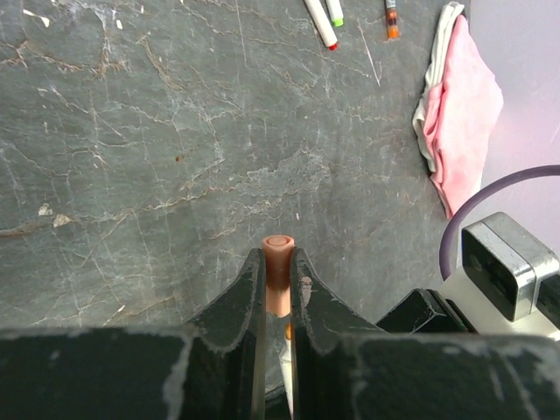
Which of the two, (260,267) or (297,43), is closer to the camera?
(260,267)

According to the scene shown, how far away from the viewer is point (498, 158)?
0.649 m

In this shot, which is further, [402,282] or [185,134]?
[402,282]

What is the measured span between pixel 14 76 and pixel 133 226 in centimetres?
7.5

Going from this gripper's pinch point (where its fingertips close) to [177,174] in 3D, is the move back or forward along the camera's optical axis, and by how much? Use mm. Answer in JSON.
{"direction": "forward", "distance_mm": 49}

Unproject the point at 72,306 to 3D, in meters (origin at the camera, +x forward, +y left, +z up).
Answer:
(0.159, 0.088, -0.041)

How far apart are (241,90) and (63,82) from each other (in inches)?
4.07

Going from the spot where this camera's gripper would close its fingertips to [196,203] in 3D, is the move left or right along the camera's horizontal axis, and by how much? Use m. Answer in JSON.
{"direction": "left", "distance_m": 0.046}

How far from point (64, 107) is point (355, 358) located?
6.46 inches

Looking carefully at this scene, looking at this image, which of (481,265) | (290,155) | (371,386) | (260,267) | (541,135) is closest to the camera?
(371,386)

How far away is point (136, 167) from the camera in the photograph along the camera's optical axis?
0.180 m

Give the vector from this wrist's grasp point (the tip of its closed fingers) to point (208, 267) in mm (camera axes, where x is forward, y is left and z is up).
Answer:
(67, 40, -14)

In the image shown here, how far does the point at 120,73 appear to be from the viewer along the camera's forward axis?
17.2 centimetres

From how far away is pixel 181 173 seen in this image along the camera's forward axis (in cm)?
20.0

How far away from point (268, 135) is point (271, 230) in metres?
0.064

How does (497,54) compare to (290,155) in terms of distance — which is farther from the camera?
(497,54)

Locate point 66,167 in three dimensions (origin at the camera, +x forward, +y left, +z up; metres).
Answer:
(0.156, 0.088, 0.018)

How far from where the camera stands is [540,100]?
2.031 ft

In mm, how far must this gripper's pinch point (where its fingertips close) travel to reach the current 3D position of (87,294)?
86

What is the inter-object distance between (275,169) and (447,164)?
0.986ft

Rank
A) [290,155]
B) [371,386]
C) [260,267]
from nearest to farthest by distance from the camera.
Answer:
[371,386] → [260,267] → [290,155]

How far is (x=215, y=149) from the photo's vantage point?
0.218m

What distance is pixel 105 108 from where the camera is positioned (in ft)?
0.550

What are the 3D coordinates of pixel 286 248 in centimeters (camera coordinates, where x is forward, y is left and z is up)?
(13.5, -0.2, -1.4)

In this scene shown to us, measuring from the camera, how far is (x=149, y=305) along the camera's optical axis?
0.616 ft

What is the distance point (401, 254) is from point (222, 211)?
284mm

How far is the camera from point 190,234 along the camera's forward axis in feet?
0.674
